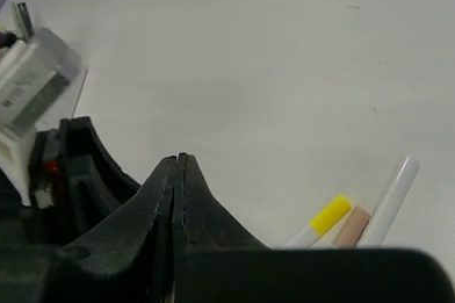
<question>left or right for the yellow-capped marker at pixel (327, 217)</question>
<answer>Right.</answer>
<question>Tell me the distance between the camera and the yellow-capped marker at pixel (327, 217).</question>
<answer>0.311 m.</answer>
